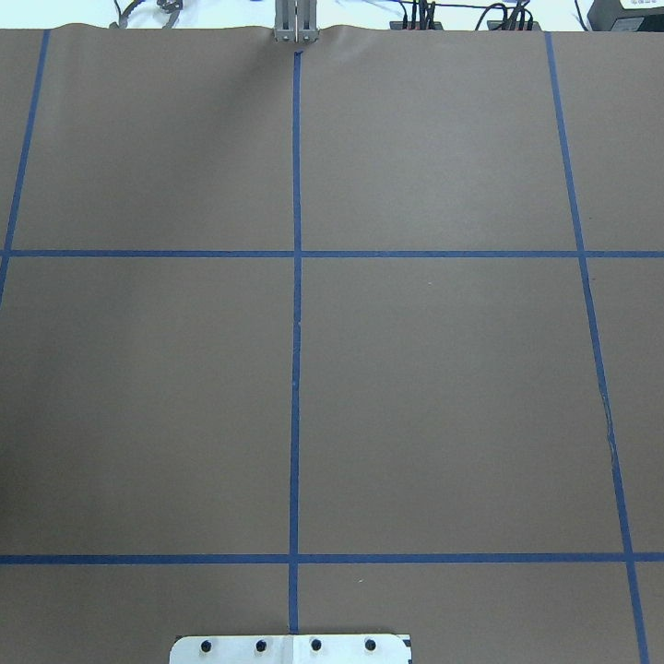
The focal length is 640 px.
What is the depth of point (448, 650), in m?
0.726
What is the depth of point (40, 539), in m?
0.762
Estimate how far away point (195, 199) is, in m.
0.931
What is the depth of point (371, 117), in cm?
98.4
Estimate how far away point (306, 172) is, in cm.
94.6
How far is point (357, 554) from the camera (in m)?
0.761
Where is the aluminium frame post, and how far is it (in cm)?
(295, 21), 98.7 cm
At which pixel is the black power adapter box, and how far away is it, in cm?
(605, 16), 114.2 cm
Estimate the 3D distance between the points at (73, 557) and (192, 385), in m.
0.245
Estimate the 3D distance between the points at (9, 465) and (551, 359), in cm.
70.1
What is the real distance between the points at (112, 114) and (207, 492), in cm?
58.8
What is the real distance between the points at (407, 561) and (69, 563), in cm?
39.6
